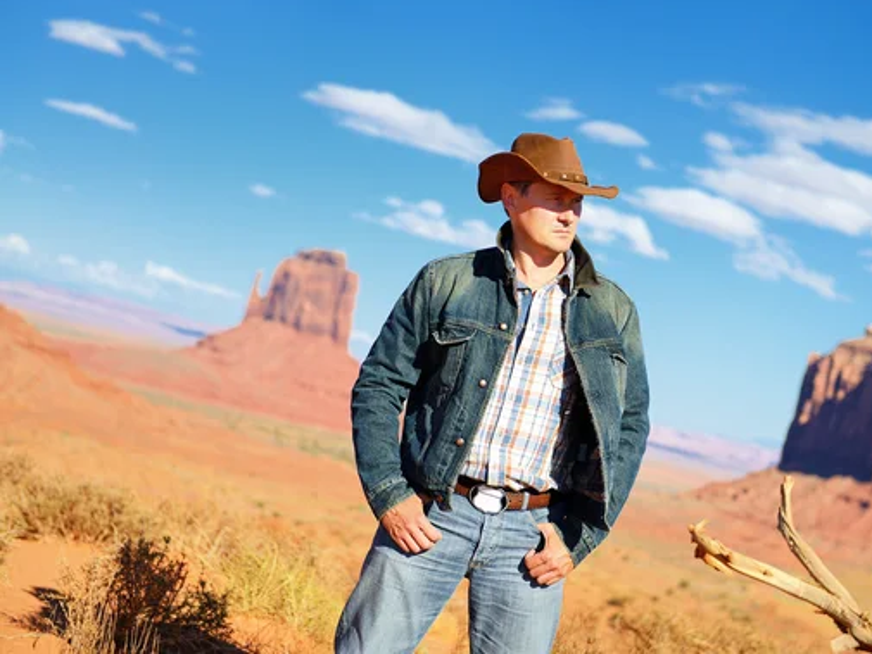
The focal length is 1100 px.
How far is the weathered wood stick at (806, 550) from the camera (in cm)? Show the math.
Edge pixels: (787, 476), (860, 614)
Actual size ~ 40.6 cm
Size in pixels = sqrt((860 - 787)**2 + (614 - 476)**2) = 156 px
Depth = focal length * actual size / size in pixels = 1100 * 40.6 / 156 = 286.3 cm
